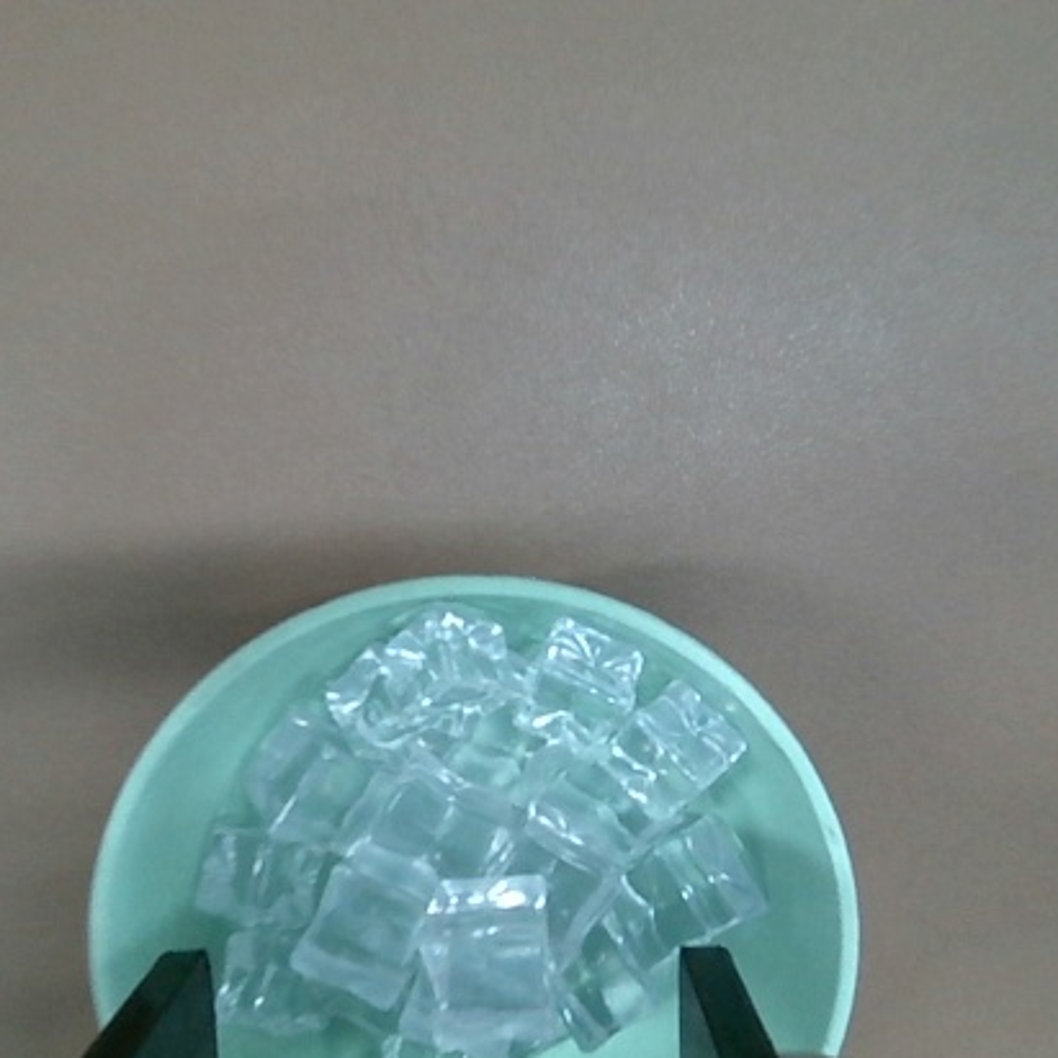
**Question:** Estimate the width of the ice at <359, 946>: is it below 10 millimeters? Write 1 for yes and 0 for no.
**Answer:** 0

**Question:** which way would the ice at <359, 946> have to go, left or right, to be in the middle of the frame horizontally?
**Answer:** right

